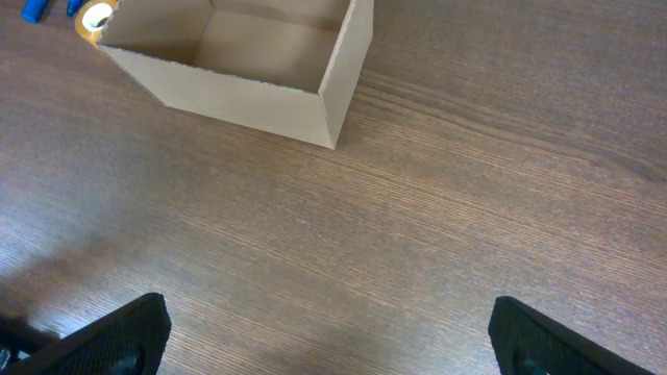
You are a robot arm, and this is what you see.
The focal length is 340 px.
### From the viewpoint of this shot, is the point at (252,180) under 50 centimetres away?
Yes

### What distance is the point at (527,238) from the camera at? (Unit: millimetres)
About 292 millimetres

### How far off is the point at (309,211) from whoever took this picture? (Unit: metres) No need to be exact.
About 0.32 metres

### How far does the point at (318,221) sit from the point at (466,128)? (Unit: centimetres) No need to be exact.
About 17 centimetres

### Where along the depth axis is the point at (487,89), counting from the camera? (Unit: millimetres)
About 330 millimetres

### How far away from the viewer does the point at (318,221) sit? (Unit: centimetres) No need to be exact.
About 32 centimetres

